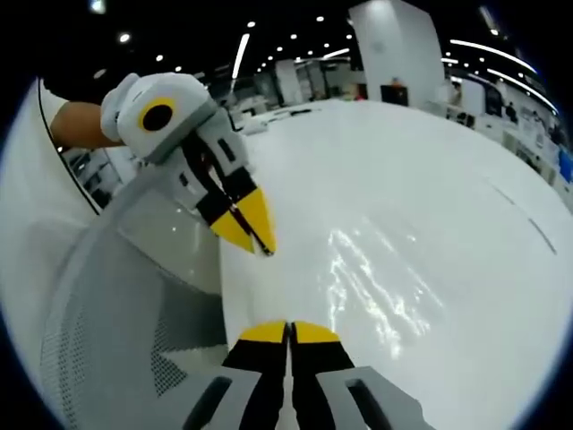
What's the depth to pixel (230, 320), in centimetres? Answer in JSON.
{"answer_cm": 18.2}
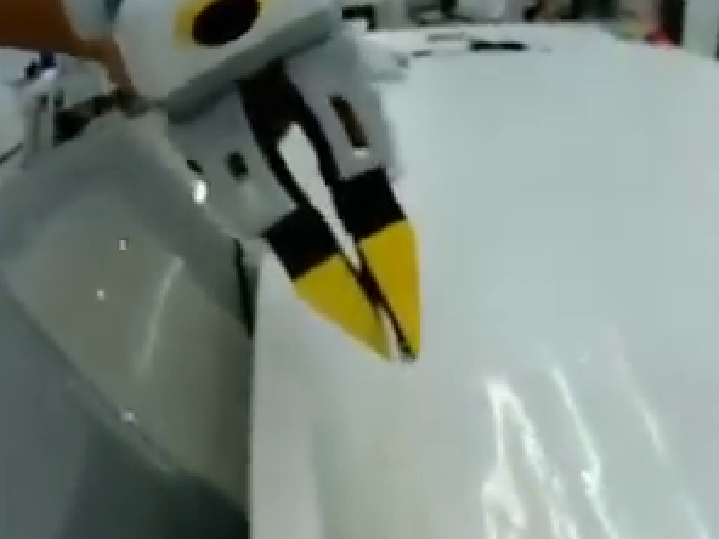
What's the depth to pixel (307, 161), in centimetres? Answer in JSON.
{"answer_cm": 57.8}
